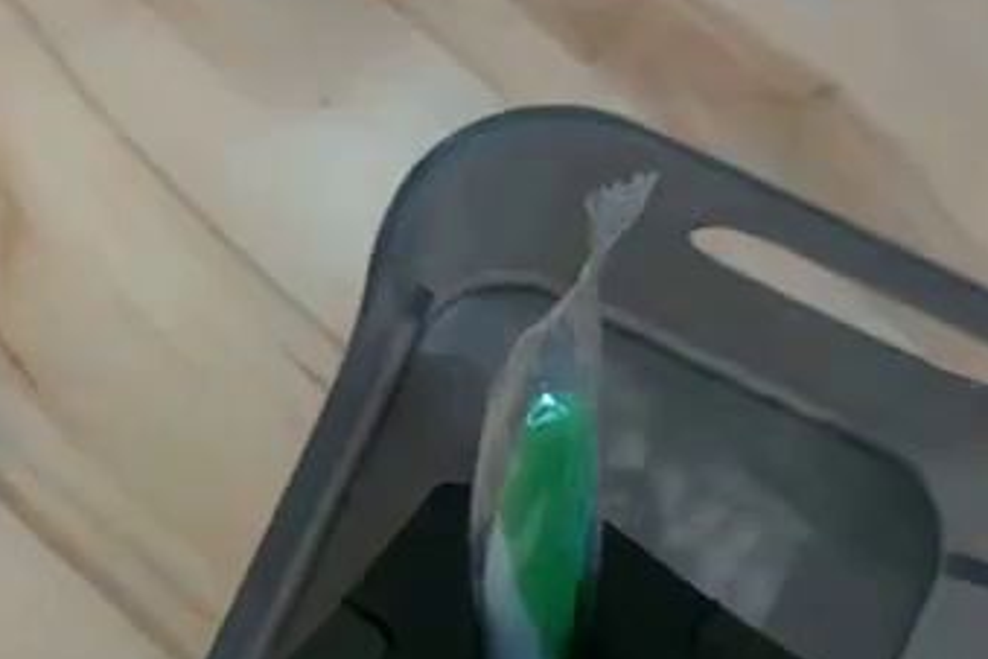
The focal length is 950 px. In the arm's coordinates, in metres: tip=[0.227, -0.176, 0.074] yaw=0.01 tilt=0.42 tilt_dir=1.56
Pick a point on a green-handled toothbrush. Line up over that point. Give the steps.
Green-handled toothbrush: pixel (540, 511)
Where the gripper would land: (459, 481)
Gap right in the image ≈ 0.001 m
Gap up in the image ≈ 0.004 m
Image right, in the arm's axes = (cos(yaw), sin(yaw)) = (cos(0.01), sin(0.01)) = (1.000, 0.010)
Image up, in the arm's axes = (-sin(yaw), cos(yaw)) = (-0.010, 1.000)
Move = gap right × image right + gap up × image up = 0.001 × (1.000, 0.010) + 0.004 × (-0.010, 1.000) = (0.001, 0.004) m
Goal = tip + move = (0.227, -0.176) + (0.001, 0.004) = (0.228, -0.172) m
Length of the move = √(0.001² + 0.004²) = 0.004 m
Lined up before the move (within 0.02 m)? 0.004 < 0.02, so yes
